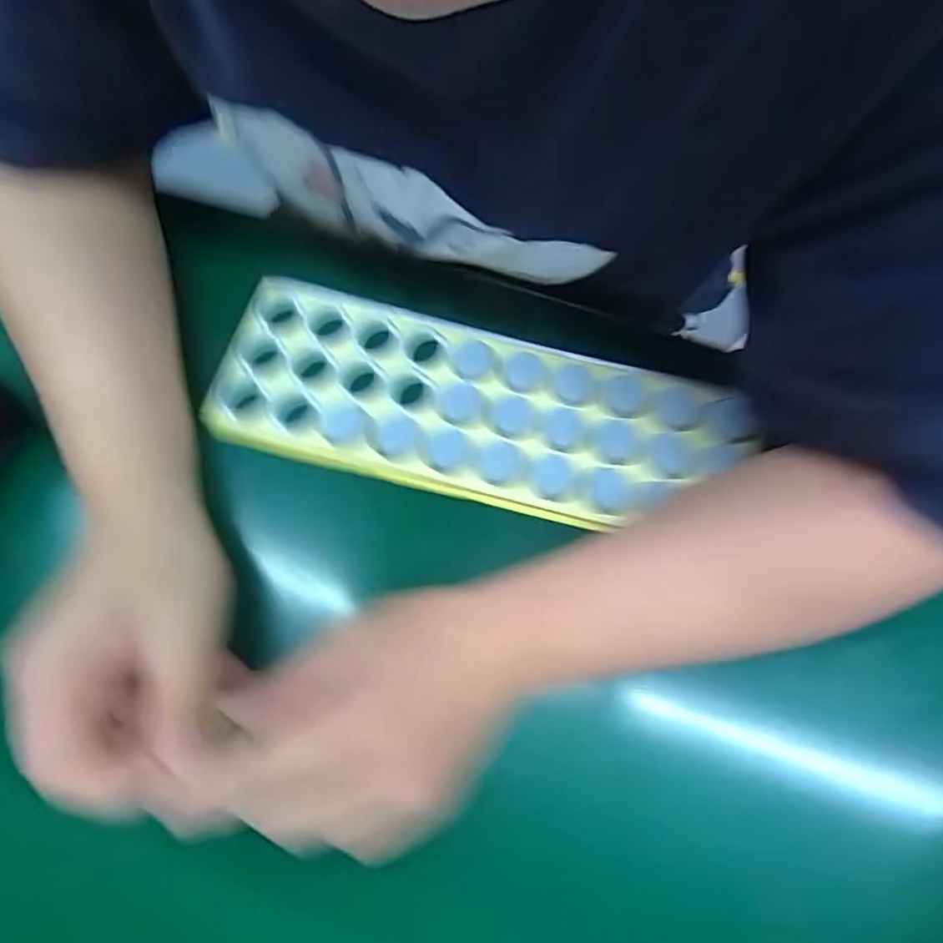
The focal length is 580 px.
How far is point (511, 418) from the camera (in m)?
0.34
